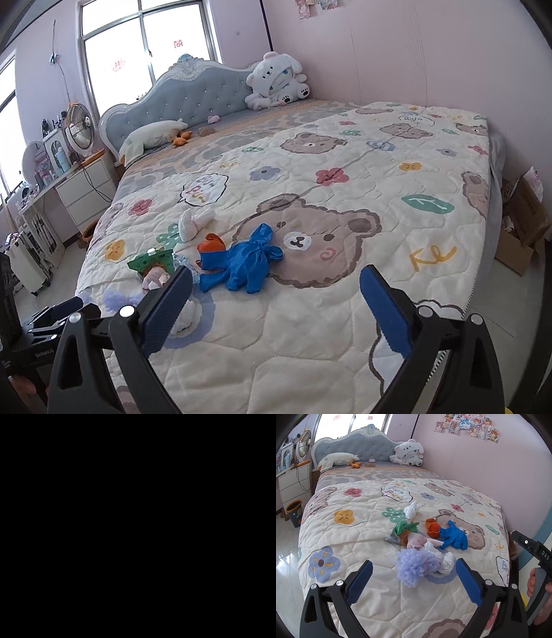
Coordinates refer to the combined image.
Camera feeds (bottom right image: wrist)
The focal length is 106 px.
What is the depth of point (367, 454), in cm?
138.6
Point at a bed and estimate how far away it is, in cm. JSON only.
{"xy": [348, 534], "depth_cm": 20.8}
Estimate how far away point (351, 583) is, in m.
0.07
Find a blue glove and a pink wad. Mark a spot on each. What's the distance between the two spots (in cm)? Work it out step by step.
Blue glove: at (455, 536), depth ≈ 28.4 cm
Pink wad: at (417, 541), depth ≈ 21.4 cm
Offset in the image plane ≈ 11.0 cm
Depth offset = 28.4 − 21.4 = 7.0 cm
Straight-line distance = √(offset in the image plane² + depth offset²) = √(11.0² + 7.0²) = 13.0 cm
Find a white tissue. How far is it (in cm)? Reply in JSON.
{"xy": [411, 510], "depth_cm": 31.4}
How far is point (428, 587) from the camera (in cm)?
17.1
